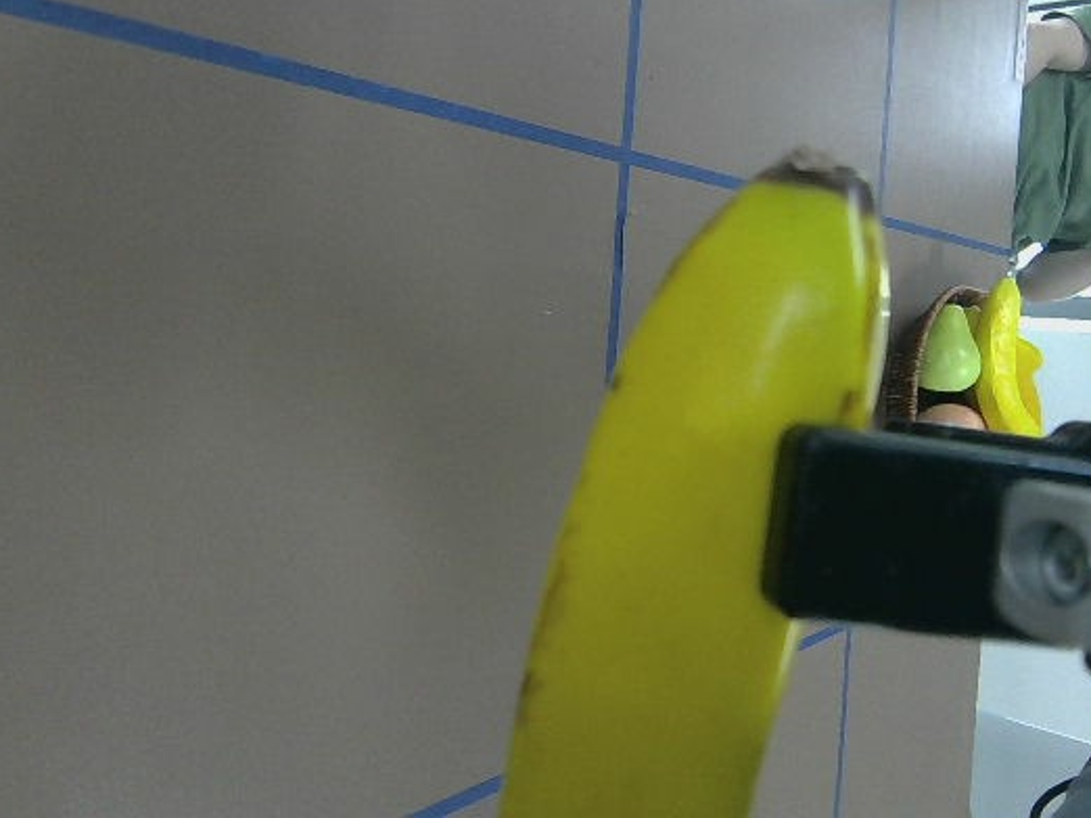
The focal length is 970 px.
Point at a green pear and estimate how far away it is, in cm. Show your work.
Location: (949, 369)
Edges: (946, 391), (962, 309)
Size in pixels = sqrt((962 - 946)^2 + (391 - 309)^2) = 84 px
True size ≈ 8.7 cm
Depth = focal length * true size / size in pixels = 970 * 8.7 / 84 = 100.5 cm
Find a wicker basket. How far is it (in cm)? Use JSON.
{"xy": [903, 398], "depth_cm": 96.8}
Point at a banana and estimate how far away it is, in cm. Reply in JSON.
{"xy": [661, 651], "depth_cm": 11.6}
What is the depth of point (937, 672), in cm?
115.2
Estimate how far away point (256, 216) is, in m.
0.451
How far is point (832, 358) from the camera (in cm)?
12.0
